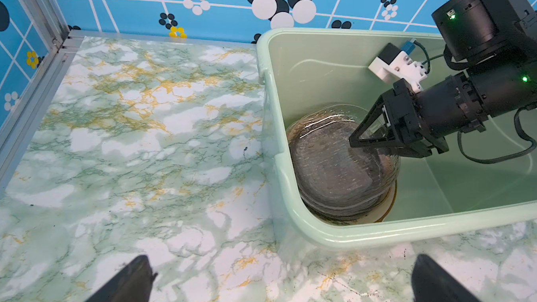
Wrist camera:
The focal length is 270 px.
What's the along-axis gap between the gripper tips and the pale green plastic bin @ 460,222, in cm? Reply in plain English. The forward distance from the fingertips along the tool axis to the pale green plastic bin @ 460,222 is 10.2 centimeters.
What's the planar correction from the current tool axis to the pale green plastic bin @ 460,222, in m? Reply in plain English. The alignment correction needed for the pale green plastic bin @ 460,222 in the gripper's own frame is 0.155 meters to the right and 0.091 meters down.
